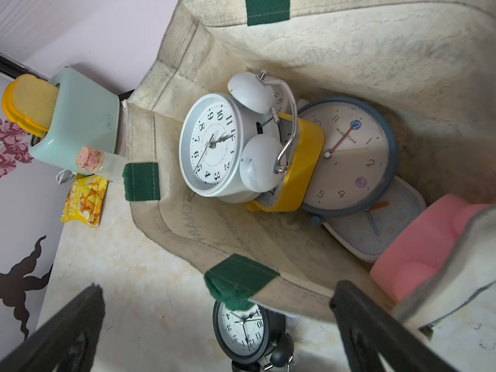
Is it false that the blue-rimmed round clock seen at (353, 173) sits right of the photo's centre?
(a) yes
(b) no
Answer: b
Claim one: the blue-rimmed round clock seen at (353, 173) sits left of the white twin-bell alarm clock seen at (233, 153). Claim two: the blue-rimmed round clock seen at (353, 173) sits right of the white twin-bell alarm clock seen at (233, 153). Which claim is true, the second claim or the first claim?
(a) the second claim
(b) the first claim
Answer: a
